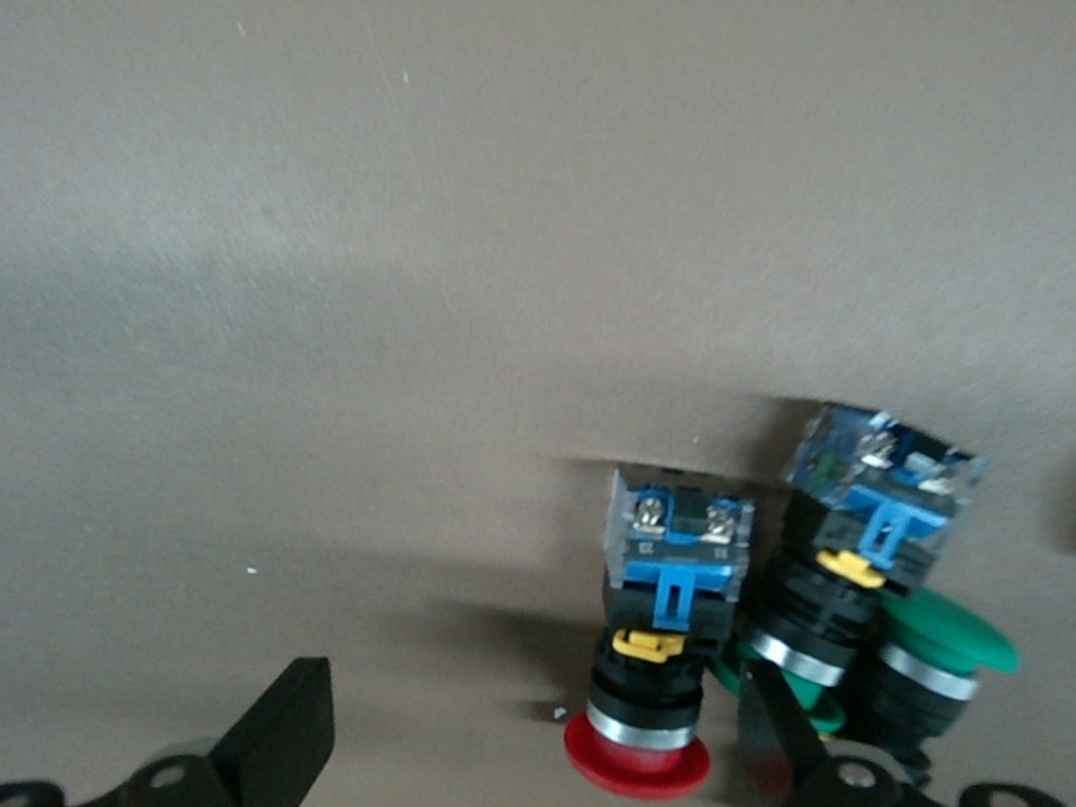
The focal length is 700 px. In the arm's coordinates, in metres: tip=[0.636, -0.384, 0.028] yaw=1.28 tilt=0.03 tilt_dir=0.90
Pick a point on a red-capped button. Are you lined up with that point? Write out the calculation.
Red-capped button: pixel (651, 721)
Spot straight below the gripper: (540, 650)
Offset right in the image ≈ 0.027 m
Offset up in the image ≈ -0.002 m
Image right, in the arm's axes = (cos(yaw), sin(yaw)) = (cos(1.28), sin(1.28)) = (0.287, 0.958)
Image up, in the arm's axes = (-sin(yaw), cos(yaw)) = (-0.958, 0.287)
Move = offset right × image right + offset up × image up = 0.027 × (0.287, 0.958) + (-0.002) × (-0.958, 0.287) = (0.010, 0.025) m
Target = tip + move = (0.636, -0.384) + (0.010, 0.025) = (0.646, -0.359) m
Length of the move = √(0.010² + 0.025²) = 0.027 m
Lined up (within 0.02 m)? 0.027 ≥ 0.02, so no
